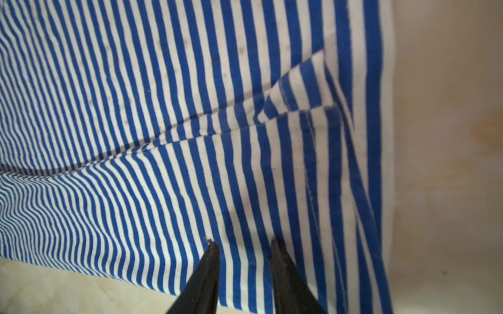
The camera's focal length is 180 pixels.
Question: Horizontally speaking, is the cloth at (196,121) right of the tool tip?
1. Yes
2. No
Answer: 2.

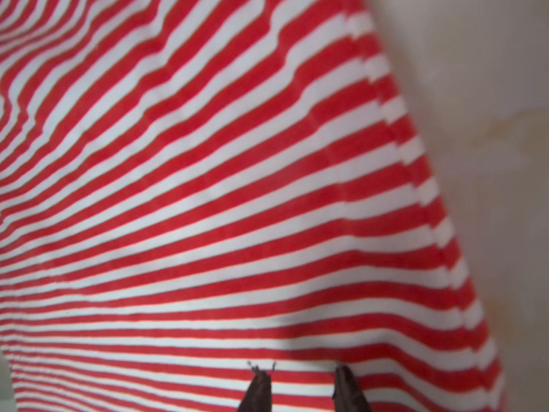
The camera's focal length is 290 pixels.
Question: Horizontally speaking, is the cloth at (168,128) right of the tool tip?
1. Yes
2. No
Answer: 2.

